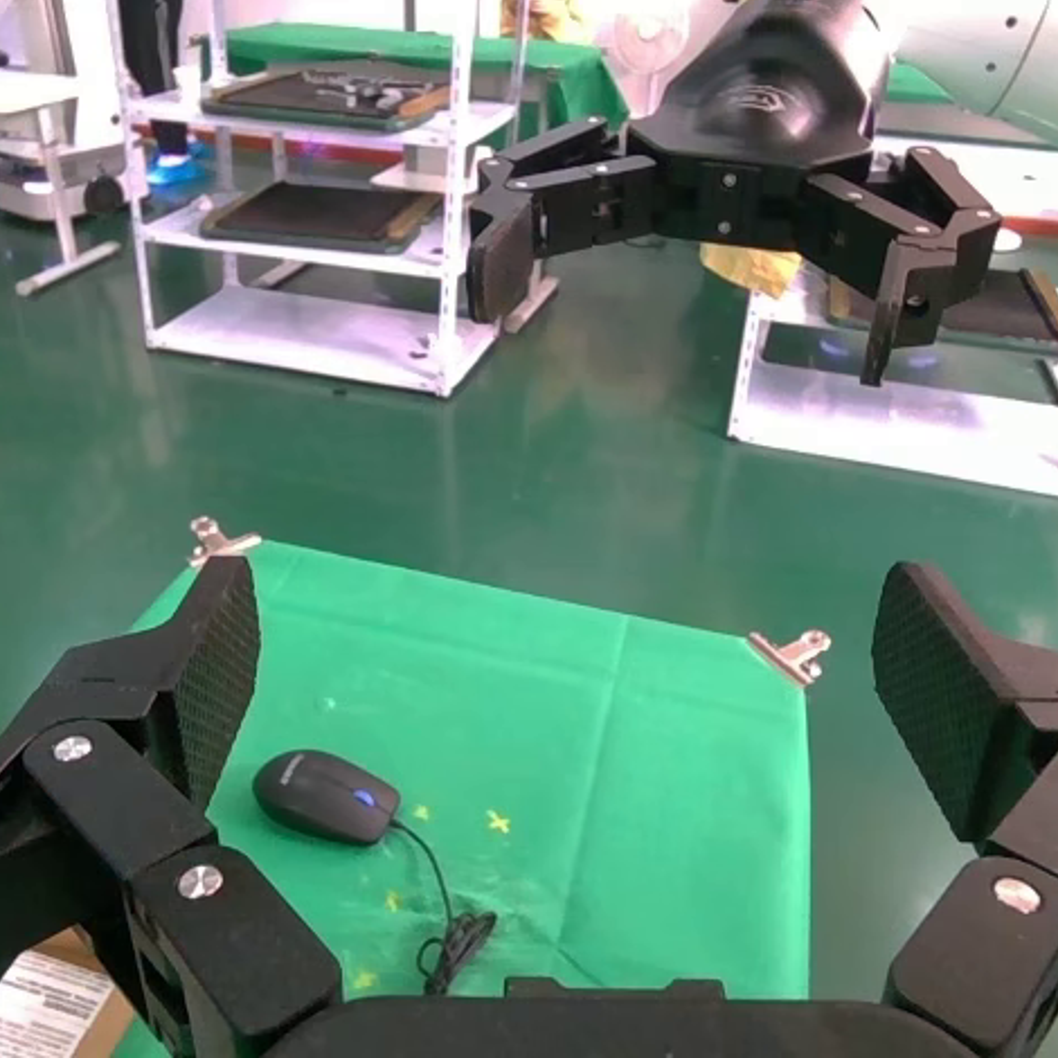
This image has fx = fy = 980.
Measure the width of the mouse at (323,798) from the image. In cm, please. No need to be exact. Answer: 5 cm
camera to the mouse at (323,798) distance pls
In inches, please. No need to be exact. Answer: 26 in
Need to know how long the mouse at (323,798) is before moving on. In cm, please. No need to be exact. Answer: 9 cm
